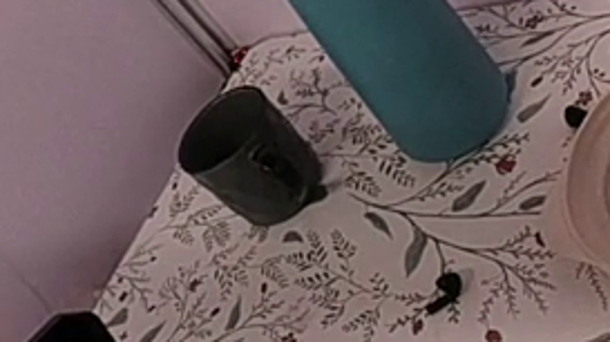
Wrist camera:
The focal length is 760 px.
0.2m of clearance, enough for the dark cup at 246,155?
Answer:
yep
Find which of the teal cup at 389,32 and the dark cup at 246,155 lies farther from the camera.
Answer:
the dark cup
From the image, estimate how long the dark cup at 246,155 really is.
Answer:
around 0.118m
